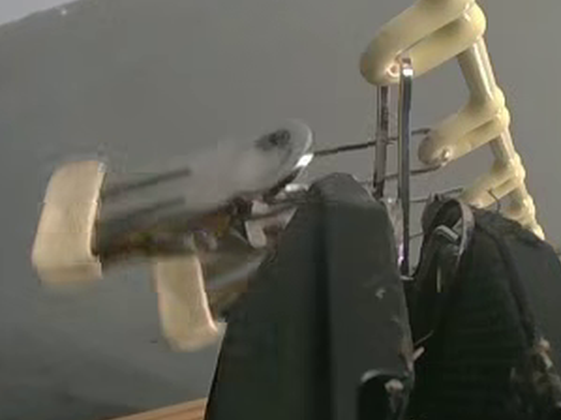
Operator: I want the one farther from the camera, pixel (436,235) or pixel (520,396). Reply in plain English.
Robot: Pixel (436,235), by depth.
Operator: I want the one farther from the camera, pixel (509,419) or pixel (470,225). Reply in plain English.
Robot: Pixel (470,225), by depth.
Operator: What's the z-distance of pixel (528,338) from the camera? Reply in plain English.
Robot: Roughly 7.0 centimeters from the viewpoint.
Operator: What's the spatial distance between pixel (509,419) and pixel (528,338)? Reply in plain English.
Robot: I'd say 0.8 centimeters.
